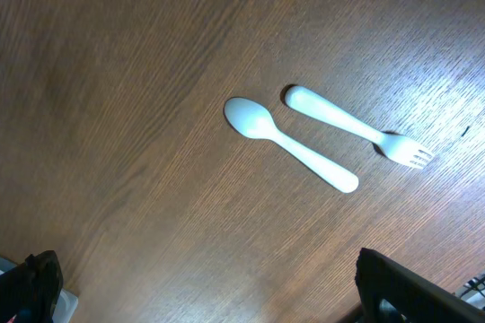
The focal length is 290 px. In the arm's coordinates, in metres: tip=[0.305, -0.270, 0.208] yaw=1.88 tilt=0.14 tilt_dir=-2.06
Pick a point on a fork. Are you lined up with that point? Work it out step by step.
Fork: at (404, 151)
Going straight down, the gripper lands at: (223, 126)
Error right in the image: about 0.175 m
Error up in the image: about -0.017 m
Image right, in the arm's axes = (cos(yaw), sin(yaw)) = (cos(1.88), sin(1.88)) = (-0.304, 0.953)
Image up, in the arm's axes = (-sin(yaw), cos(yaw)) = (-0.953, -0.304)
Move = error right * image right + error up * image up = 0.175 * (-0.304, 0.953) + (-0.017) * (-0.953, -0.304) = (-0.037, 0.172) m
Goal = tip + move = (0.305, -0.270) + (-0.037, 0.172) = (0.268, -0.098) m
Length of the move = sqrt((-0.037)^2 + 0.172^2) = 0.176 m
Lined up (within 0.02 m)? 0.176 >= 0.02, so no
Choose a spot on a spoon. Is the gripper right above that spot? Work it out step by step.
Spoon: at (249, 117)
Going straight down, the gripper lands at: (223, 126)
Error right in the image: about 0.026 m
Error up in the image: about 0.012 m
Image right, in the arm's axes = (cos(yaw), sin(yaw)) = (cos(1.88), sin(1.88)) = (-0.304, 0.953)
Image up, in the arm's axes = (-sin(yaw), cos(yaw)) = (-0.953, -0.304)
Move = error right * image right + error up * image up = 0.026 * (-0.304, 0.953) + 0.012 * (-0.953, -0.304) = (-0.019, 0.021) m
Goal = tip + move = (0.305, -0.270) + (-0.019, 0.021) = (0.286, -0.249) m
Length of the move = sqrt((-0.019)^2 + 0.021^2) = 0.028 m
Lined up (within 0.02 m)? 0.028 >= 0.02, so no
